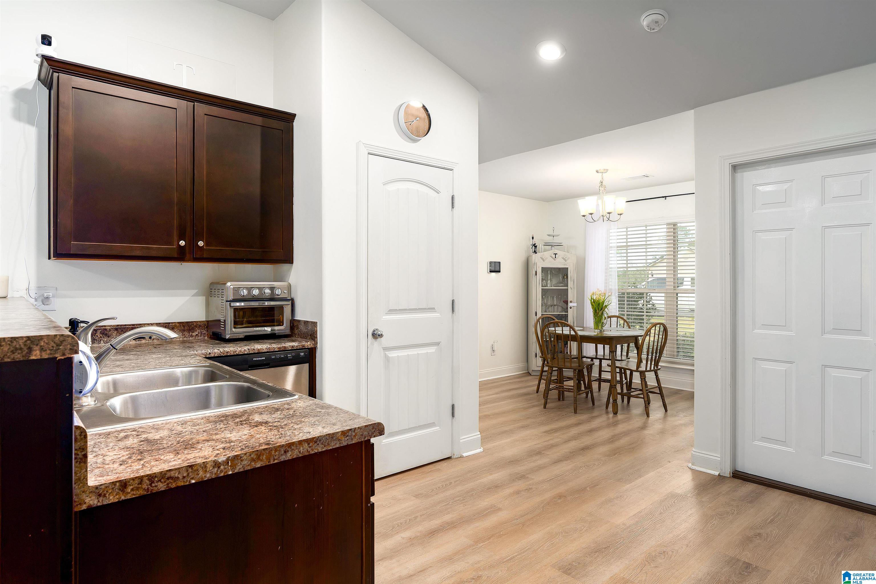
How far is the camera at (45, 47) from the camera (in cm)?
227.1
